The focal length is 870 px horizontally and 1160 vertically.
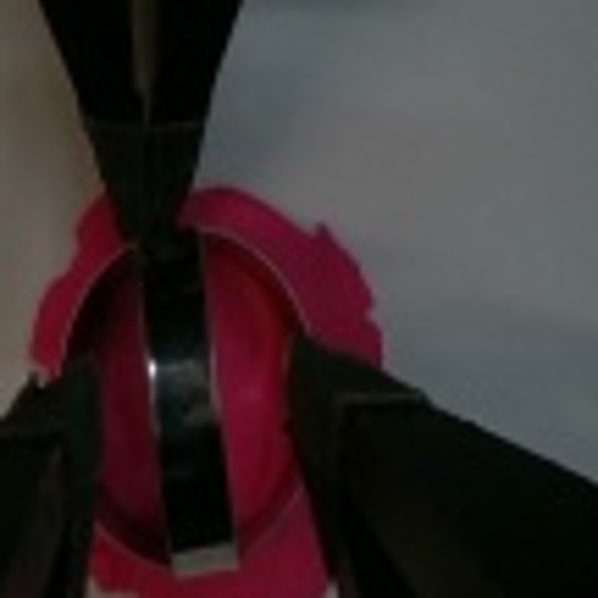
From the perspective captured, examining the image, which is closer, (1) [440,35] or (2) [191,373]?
(2) [191,373]

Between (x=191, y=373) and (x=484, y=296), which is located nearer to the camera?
(x=191, y=373)

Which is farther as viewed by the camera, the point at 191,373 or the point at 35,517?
the point at 191,373

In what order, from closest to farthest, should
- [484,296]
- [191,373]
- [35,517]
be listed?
[35,517], [191,373], [484,296]

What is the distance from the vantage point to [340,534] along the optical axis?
127mm

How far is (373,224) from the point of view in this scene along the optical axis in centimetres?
21.8

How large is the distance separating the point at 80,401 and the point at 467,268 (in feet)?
0.399

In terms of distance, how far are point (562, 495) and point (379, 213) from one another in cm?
12.8

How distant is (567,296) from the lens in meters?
0.221

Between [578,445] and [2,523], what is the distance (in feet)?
0.535

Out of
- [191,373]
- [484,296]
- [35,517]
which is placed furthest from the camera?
[484,296]

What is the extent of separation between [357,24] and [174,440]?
0.103 meters

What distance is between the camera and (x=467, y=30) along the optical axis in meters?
0.223

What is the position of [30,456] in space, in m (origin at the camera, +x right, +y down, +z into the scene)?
(-0.033, 0.014, 0.102)

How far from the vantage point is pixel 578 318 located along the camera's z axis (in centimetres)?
22.1

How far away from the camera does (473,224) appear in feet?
0.723

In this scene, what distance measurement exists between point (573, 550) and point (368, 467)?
30 millimetres

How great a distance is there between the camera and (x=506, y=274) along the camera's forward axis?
0.220 metres

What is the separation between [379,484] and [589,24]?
0.149m

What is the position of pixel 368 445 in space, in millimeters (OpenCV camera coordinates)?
(8, 13, 109)

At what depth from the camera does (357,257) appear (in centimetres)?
21.7

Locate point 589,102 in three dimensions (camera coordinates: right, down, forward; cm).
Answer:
(6.9, -3.6, 22.5)

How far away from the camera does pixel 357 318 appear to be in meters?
0.211
